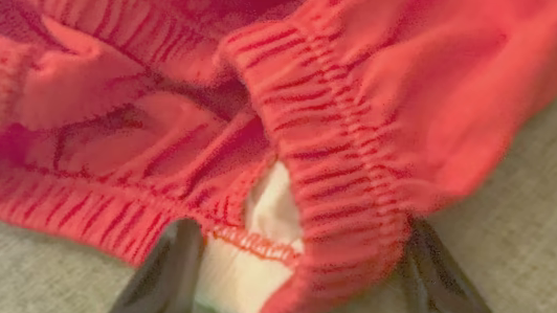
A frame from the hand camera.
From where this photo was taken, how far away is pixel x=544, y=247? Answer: It's roughly 99 millimeters from the lens.
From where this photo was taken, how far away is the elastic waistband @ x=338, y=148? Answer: It's roughly 91 millimeters from the lens.
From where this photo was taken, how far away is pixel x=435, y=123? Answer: It's roughly 95 millimeters from the lens.
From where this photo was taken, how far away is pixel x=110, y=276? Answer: It's roughly 112 millimeters from the lens.
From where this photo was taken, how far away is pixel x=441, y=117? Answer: It's roughly 96 millimeters from the lens.
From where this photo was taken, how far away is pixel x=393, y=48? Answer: It's roughly 96 millimeters from the lens.
